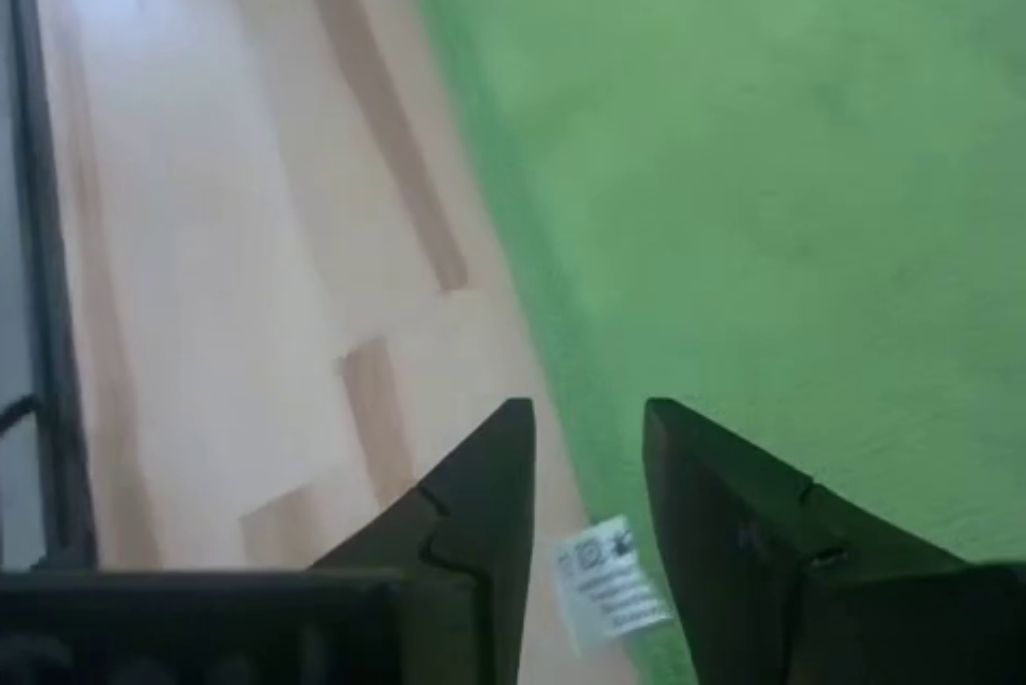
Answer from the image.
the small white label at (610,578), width 2.0 cm
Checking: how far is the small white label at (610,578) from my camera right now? 14.4 cm
